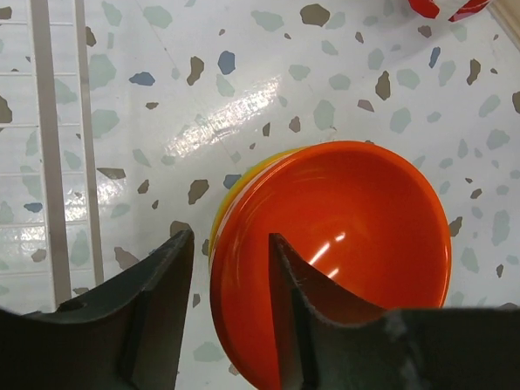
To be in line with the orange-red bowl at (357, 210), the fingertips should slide 6.1 cm to the right.
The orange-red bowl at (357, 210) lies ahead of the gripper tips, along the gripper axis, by 2.0 cm.
